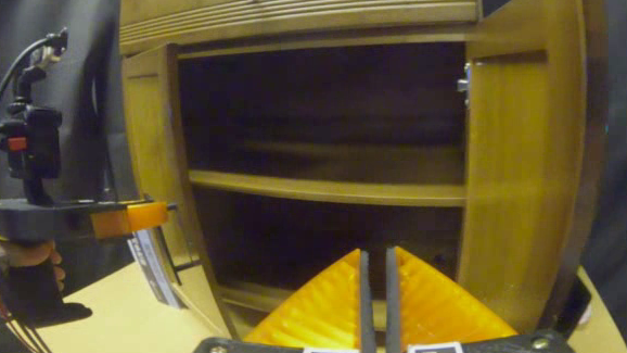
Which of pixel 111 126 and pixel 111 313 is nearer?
pixel 111 313

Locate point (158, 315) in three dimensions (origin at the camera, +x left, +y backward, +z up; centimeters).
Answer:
(34.4, -65.7, -36.0)

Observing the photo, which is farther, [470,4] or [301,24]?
[301,24]

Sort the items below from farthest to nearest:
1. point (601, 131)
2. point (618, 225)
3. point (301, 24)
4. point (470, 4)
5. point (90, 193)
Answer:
point (90, 193) > point (618, 225) > point (301, 24) > point (470, 4) > point (601, 131)

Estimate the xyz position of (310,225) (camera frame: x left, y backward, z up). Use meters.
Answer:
(0.009, -0.854, -0.138)

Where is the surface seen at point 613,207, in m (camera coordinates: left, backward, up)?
(-0.700, -0.602, -0.133)

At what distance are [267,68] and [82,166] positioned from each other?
0.59 metres

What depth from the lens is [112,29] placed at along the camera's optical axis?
2.553 ft

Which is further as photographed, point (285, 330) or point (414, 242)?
point (414, 242)

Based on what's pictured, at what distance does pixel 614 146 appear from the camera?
21.77 inches

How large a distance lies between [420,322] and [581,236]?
6.3cm

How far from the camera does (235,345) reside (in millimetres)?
83

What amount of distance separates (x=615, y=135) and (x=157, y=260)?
99.2cm

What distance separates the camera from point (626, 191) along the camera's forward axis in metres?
0.57

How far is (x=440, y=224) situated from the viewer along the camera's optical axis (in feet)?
2.46

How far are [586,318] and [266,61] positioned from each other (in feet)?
2.81

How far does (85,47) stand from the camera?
0.73 m

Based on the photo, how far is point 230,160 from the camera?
61.0cm

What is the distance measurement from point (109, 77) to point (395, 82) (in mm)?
768

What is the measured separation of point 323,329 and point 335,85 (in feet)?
2.02

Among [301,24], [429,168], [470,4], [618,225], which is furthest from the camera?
[618,225]

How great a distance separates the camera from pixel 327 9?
331mm

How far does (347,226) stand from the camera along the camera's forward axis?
0.82 meters
